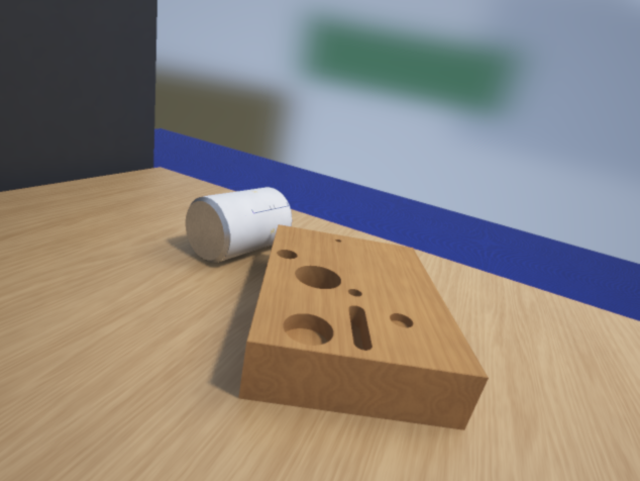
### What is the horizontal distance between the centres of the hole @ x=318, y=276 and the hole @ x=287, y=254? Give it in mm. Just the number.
48

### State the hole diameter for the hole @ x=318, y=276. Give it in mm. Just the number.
43

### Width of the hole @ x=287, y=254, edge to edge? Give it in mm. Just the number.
21

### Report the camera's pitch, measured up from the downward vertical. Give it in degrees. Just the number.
68

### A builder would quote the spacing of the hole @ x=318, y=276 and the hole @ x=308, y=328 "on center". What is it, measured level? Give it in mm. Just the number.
80

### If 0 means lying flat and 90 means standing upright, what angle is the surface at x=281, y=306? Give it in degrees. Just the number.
0

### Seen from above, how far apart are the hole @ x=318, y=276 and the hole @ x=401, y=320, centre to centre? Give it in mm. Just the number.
83

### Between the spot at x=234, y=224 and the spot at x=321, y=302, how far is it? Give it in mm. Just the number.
150

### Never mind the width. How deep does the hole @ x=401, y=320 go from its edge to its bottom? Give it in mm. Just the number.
7

